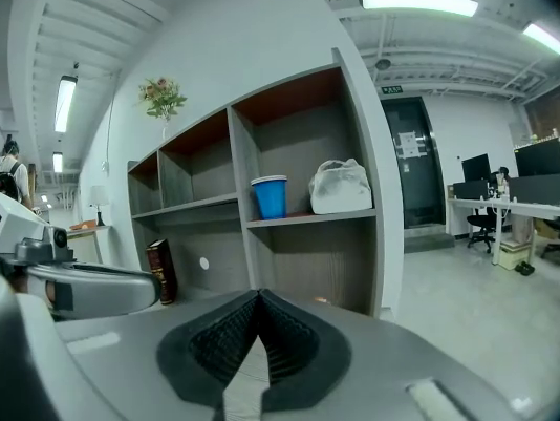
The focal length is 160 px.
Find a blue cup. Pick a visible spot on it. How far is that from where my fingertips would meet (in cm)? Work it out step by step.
Where the fingertips would meet: at (251, 290), depth ≈ 10.7 cm
Blue cup: at (271, 188), depth ≈ 29.9 cm
Forward = object depth - fingertip depth = 29.9 - 10.7 = 19.2 cm
Right of the fingertips ≈ 2.7 cm
Down from the fingertips ≈ -10.6 cm
Total distance = √(forward² + right² + down²) = √(19.2² + 2.7² + (-10.6)²) = 22.1 cm
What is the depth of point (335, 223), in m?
0.37
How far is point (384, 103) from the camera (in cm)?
195.4
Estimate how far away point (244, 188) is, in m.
0.34
